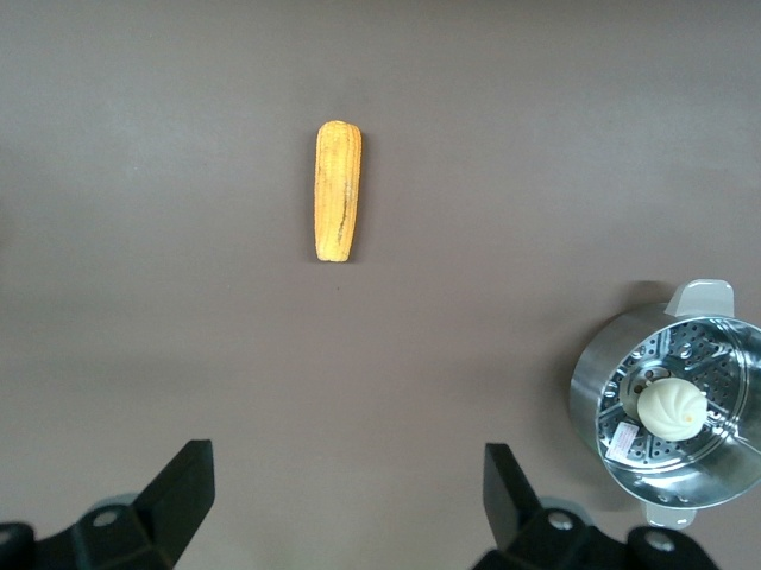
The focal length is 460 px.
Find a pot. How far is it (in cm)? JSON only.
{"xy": [667, 380], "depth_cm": 57.2}
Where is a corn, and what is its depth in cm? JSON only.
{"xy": [339, 139], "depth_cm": 49.4}
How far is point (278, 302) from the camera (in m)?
0.573
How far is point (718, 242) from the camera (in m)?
0.569
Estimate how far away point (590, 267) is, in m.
0.571
